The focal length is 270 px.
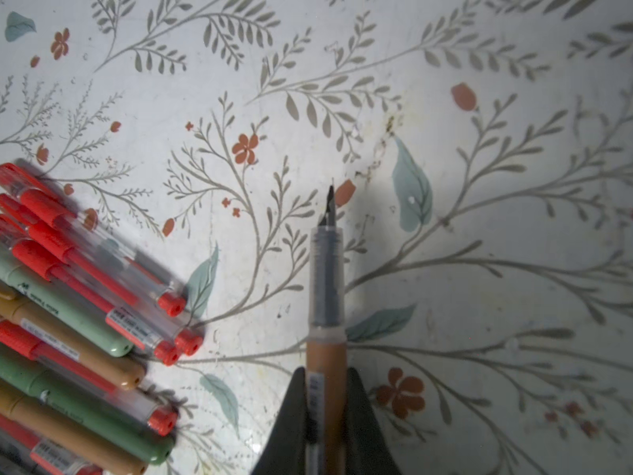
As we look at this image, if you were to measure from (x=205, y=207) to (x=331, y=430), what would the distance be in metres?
0.094

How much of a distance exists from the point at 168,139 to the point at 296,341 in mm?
105

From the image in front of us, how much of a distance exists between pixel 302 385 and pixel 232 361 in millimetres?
43

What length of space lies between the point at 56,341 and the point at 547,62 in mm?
229

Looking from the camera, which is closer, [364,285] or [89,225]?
[364,285]

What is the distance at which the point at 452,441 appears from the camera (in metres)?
0.085

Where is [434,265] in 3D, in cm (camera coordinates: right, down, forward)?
(4.0, 0.9, 8.8)

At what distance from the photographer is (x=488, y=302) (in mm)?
82

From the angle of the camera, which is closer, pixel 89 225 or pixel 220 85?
pixel 220 85

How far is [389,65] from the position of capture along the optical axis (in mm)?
95

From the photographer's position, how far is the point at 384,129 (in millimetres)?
95

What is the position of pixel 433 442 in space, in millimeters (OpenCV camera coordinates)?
(39, 63, 87)

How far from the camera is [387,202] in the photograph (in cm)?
9.4

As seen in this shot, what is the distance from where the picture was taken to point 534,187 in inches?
3.11

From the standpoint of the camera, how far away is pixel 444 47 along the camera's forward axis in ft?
0.292

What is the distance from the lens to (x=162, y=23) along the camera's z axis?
13.4 centimetres

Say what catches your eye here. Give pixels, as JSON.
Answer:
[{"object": "uncapped mustard-brown pen", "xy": [326, 353]}]

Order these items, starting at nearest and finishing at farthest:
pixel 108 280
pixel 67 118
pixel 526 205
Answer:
pixel 526 205, pixel 108 280, pixel 67 118
